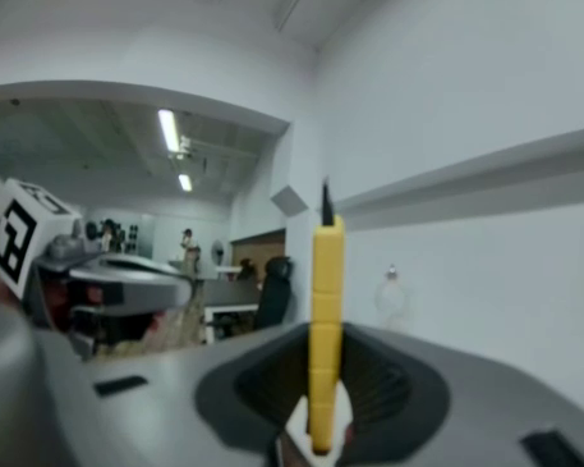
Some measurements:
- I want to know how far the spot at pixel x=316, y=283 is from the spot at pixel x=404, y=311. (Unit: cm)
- Approx. 83.5 cm
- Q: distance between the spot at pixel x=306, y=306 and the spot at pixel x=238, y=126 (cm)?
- Approx. 318.2 cm
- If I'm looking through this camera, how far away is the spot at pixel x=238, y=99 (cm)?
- Approx. 111.7 cm
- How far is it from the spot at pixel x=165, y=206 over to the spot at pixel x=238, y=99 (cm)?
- Approx. 633.6 cm
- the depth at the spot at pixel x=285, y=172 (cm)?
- Approx. 121.7 cm
